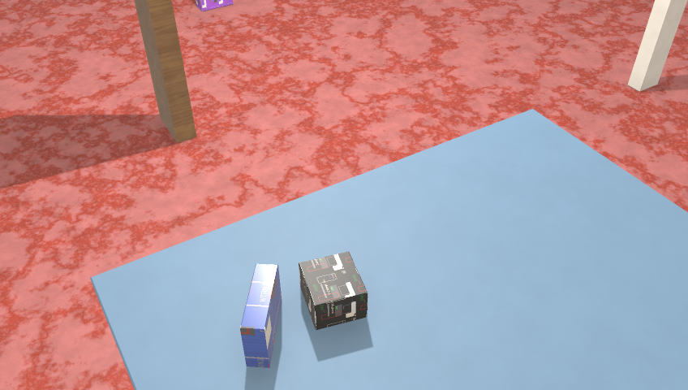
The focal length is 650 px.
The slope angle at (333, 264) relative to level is 0 degrees.
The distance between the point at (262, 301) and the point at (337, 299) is 94 millimetres.
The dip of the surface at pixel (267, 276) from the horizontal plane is 0 degrees.
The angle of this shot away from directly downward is 49 degrees.
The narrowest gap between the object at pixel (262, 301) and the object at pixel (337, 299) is 30 millimetres.
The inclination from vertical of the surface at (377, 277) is 90 degrees.
